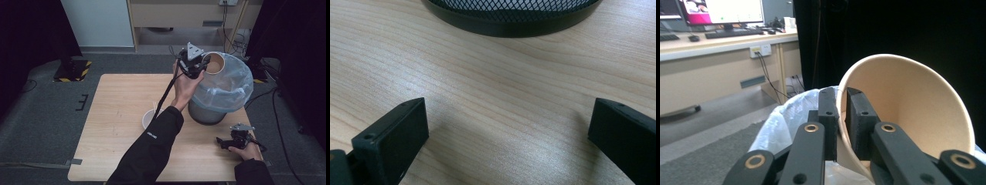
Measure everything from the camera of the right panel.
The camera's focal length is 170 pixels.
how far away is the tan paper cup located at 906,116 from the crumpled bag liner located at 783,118 14.6 centimetres
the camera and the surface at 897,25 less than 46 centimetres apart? No
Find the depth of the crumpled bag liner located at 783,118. 21.7 centimetres
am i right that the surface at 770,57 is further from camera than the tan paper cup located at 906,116 Yes
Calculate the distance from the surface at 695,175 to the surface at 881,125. 139.2 centimetres
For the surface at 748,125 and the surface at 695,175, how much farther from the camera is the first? 43.3 centimetres
